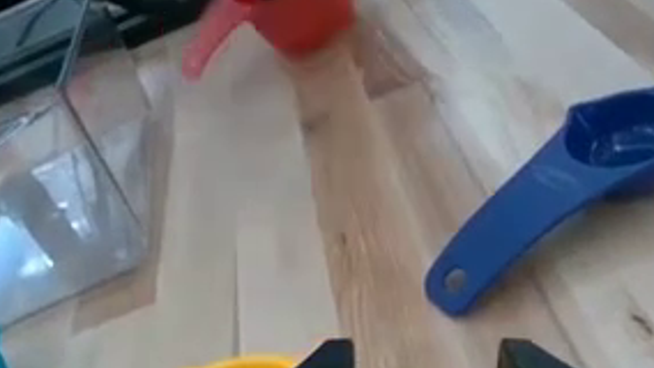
Report the depth value at pixel (67, 325). In meters, please. Roughly is fine. Number only.

0.38

Estimate how far pixel (67, 325) lies from pixel (632, 14) in the physical scene. In meters, please. Roughly is fine. Number only.

0.35

What depth does the camera see pixel (632, 14) at, in meters? Roughly is fine. Number only.

0.42

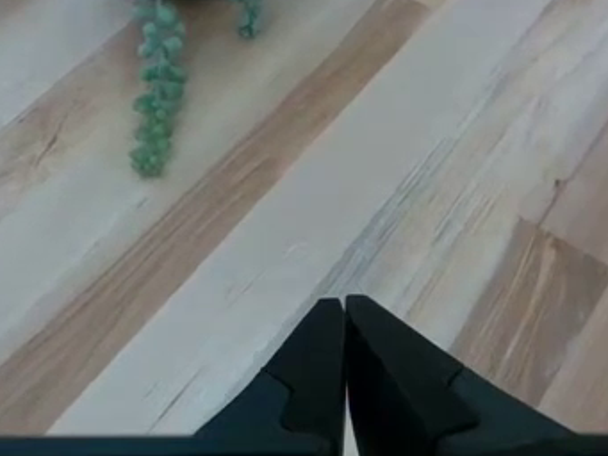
Report the depth value at pixel (457, 278). In meters, please. Roughly is fine. Number only.

0.23

Estimate how far pixel (132, 269) lies from pixel (387, 205) in the physical scene. In meters, please. Roughly is fine. Number only.

0.11

What depth does the camera see pixel (56, 314) at, in meters? Roughly is fine. Number only.

0.23

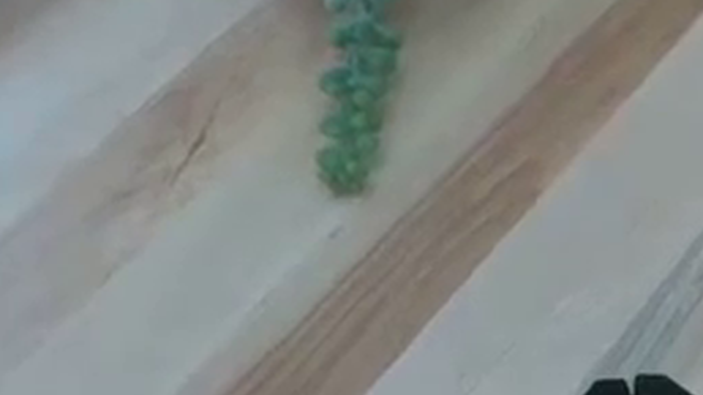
Report the depth value at pixel (279, 72). In meters, please. Roughly is fine. Number only.

0.30

Estimate how far pixel (565, 385) lies from pixel (265, 88) in the physical scene. In meters, please. Roughly is fine. Number only.

0.14

What depth does the camera see pixel (510, 311) at, in meters? Roughly is fine. Number only.

0.23

